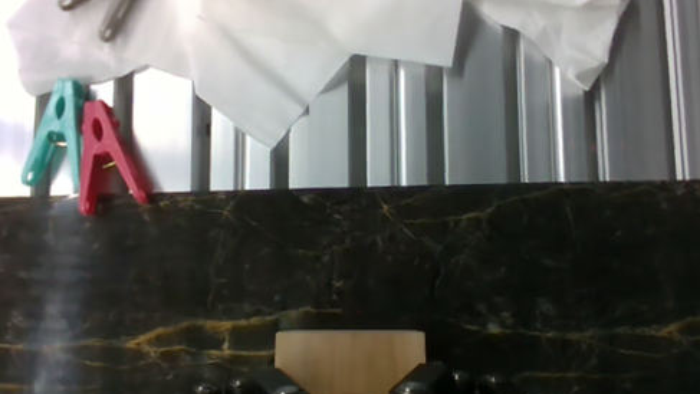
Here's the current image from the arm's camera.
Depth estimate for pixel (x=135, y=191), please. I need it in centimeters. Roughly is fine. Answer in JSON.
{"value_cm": 32}
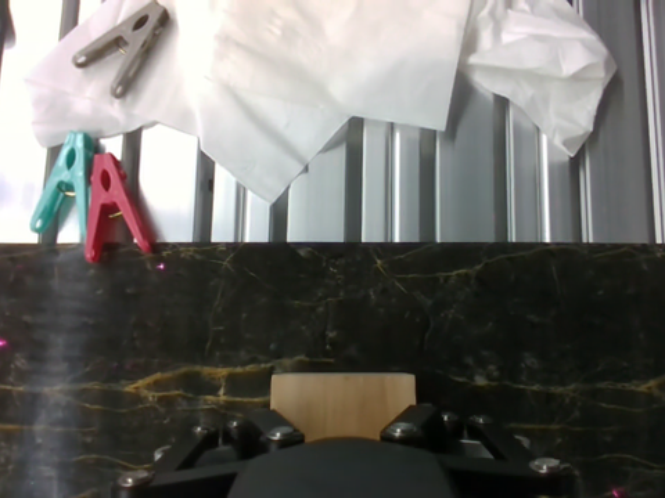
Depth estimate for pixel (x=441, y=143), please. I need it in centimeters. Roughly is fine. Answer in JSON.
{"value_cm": 34}
